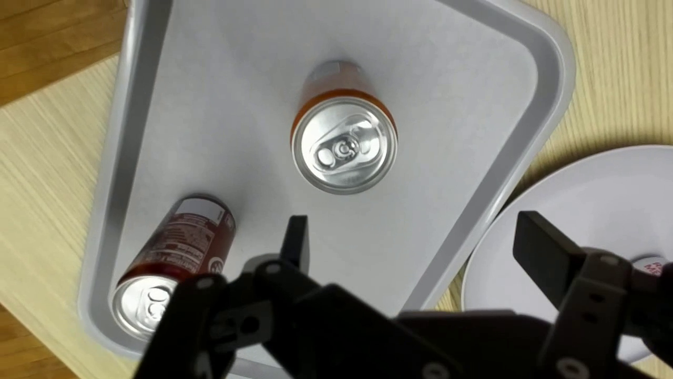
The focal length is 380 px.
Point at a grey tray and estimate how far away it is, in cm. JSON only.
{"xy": [436, 131], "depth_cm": 30.3}
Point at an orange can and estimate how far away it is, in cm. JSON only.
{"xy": [345, 147], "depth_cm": 19.7}
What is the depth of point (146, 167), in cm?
30.6
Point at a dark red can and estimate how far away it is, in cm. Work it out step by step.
Pixel: (184, 237)
Endpoints: (127, 333), (223, 204)
Size in the image = √((223 - 127)² + (333 - 204)²) = 161 px
Real size ≈ 11.2 cm
Distance from the camera = focal length × real size / size in the image = 380 × 11.2 / 161 = 26.4 cm
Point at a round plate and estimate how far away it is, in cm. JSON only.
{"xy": [593, 206], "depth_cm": 33.8}
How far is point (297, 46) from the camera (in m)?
0.272
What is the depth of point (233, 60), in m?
0.274
